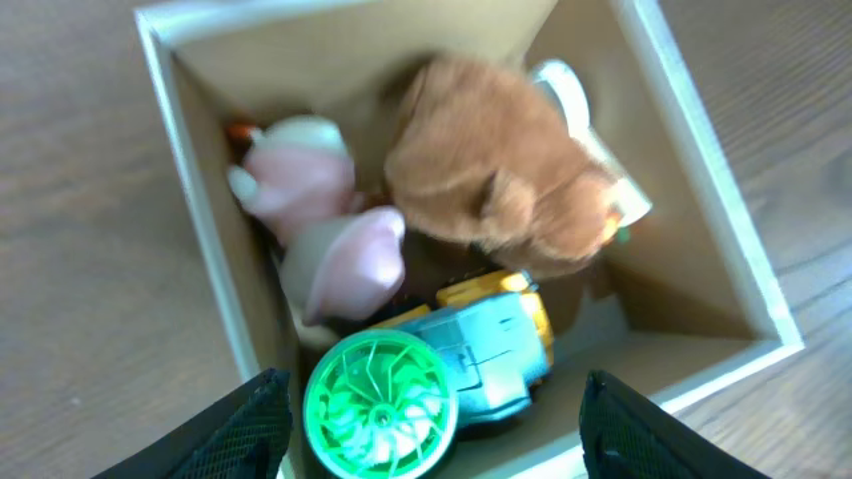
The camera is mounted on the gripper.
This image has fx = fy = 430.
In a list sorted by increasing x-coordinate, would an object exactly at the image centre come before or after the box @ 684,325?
before
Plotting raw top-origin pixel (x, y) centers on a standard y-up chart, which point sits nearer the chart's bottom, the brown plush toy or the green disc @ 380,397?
the brown plush toy
